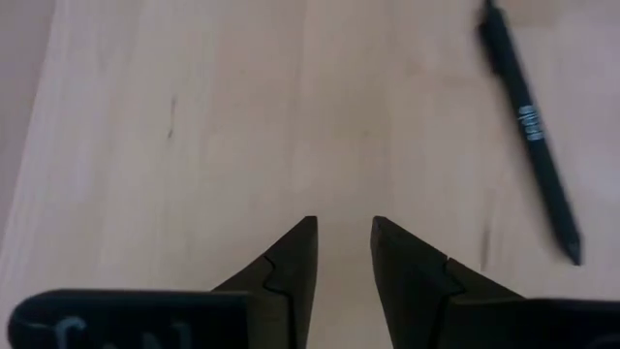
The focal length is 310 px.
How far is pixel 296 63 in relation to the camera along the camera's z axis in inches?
6.70

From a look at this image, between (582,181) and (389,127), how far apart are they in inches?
4.10

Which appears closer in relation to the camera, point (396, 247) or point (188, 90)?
point (396, 247)

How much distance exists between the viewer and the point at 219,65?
170mm

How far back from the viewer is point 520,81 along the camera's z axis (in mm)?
163

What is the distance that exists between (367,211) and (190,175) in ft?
0.301

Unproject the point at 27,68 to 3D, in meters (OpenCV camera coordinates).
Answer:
(-0.154, -0.059, 0.168)

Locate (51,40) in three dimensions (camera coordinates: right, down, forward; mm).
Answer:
(-144, -76, 171)

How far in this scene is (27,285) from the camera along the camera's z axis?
0.150m

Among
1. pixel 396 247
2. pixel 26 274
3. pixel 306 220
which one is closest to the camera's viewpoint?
pixel 396 247

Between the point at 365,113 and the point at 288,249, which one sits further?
the point at 365,113

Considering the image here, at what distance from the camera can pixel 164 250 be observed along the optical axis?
15.3 cm

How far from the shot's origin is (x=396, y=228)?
0.312 feet

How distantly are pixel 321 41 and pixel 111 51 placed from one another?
115 millimetres

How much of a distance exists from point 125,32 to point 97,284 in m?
0.134

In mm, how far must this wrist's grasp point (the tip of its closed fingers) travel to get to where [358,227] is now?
49

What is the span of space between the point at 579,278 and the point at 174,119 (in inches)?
8.66

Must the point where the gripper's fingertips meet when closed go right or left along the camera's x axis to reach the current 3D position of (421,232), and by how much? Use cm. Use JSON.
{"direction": "right", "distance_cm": 4.4}

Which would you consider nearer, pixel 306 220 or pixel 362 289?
pixel 306 220

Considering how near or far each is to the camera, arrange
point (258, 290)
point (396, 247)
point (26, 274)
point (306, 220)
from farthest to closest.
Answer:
1. point (26, 274)
2. point (306, 220)
3. point (396, 247)
4. point (258, 290)

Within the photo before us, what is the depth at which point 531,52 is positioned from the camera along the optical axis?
0.173 m

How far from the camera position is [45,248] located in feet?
0.501

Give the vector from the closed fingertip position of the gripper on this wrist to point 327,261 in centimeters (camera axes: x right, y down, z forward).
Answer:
(-0.3, 2.2, 4.4)

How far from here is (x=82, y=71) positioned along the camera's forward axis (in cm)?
16.8

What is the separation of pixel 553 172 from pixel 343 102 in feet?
0.364

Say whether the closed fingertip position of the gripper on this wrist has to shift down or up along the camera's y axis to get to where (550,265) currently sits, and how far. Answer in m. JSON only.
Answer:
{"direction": "down", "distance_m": 0.024}

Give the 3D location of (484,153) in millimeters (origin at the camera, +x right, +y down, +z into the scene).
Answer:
(90, -13, 163)
